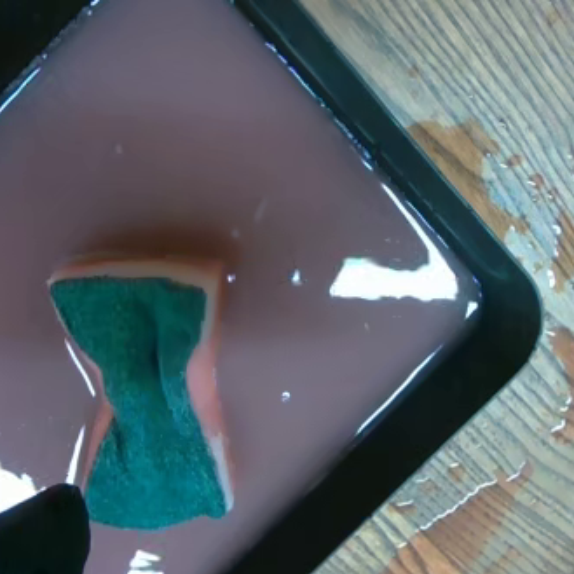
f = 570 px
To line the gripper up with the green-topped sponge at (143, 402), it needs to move 7 centimeters left.
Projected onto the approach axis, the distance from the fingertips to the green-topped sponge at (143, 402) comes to 8 centimeters.
